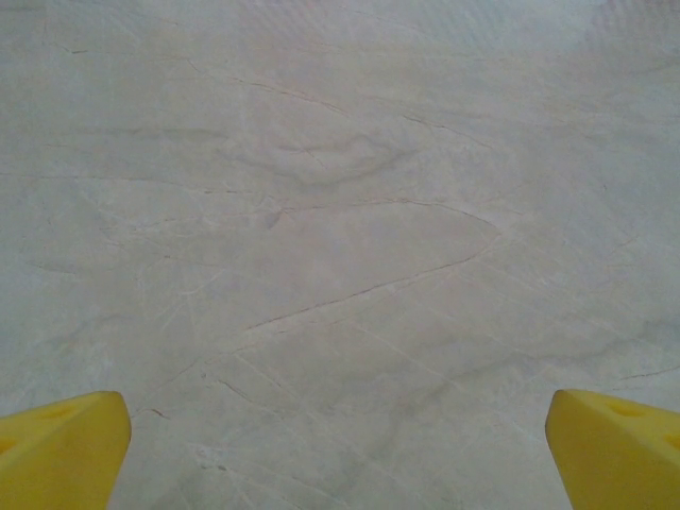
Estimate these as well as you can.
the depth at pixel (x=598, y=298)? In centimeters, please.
approximately 17.2 cm

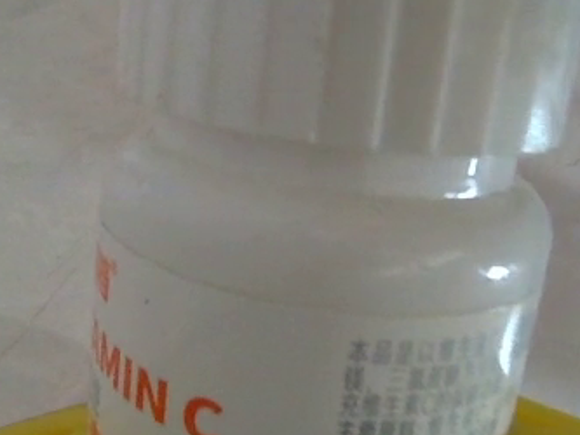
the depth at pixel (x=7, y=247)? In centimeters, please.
approximately 31.7 cm

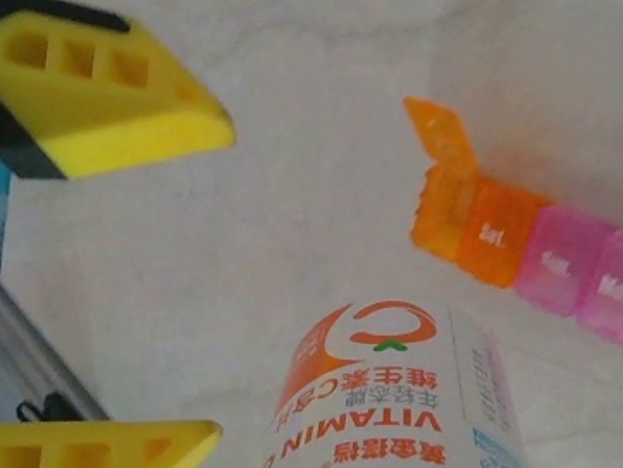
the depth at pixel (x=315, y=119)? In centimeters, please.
approximately 38.2 cm

